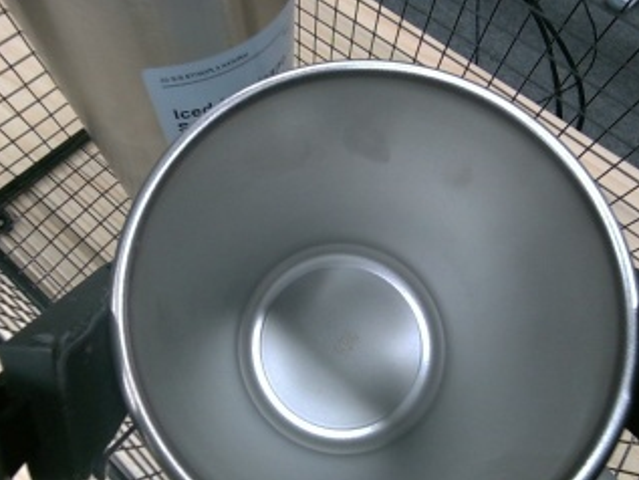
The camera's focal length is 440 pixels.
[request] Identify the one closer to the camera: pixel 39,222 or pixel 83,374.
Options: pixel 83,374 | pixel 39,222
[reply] pixel 83,374
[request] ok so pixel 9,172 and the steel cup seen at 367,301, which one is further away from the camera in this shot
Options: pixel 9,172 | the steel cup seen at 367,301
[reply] pixel 9,172
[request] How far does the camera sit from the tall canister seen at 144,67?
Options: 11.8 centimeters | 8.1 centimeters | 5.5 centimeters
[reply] 11.8 centimeters
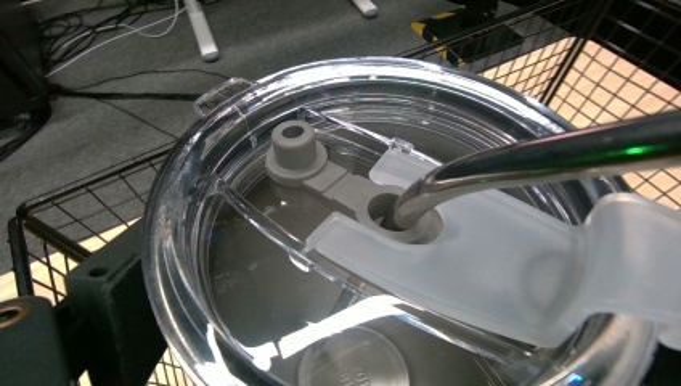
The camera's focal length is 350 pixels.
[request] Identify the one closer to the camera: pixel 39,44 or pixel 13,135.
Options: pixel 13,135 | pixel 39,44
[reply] pixel 13,135
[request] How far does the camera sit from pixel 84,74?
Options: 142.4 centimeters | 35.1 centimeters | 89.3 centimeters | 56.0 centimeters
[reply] 142.4 centimeters
